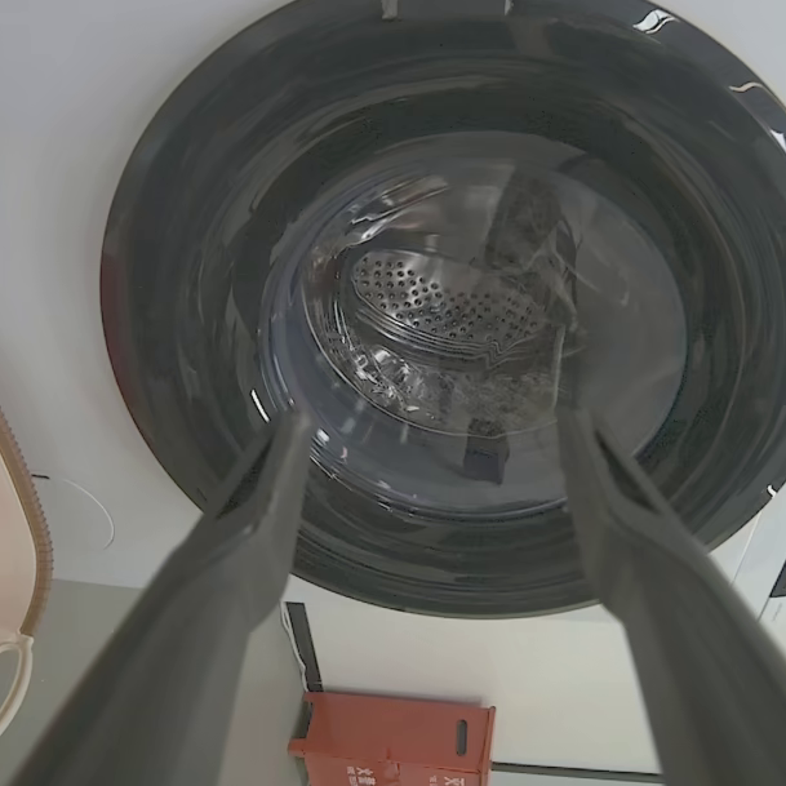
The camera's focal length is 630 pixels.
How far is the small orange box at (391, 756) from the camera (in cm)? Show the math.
Real span ≈ 45.4 cm
Edges: (290, 748), (490, 765)
Apparent span = sqrt((490 - 290)^2 + (765 - 748)^2) = 201 px
Distance = focal length * real span / apparent span = 630 * 45.4 / 201 = 142.3 cm
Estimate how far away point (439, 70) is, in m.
0.345
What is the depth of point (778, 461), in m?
0.442
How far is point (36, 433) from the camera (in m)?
0.545
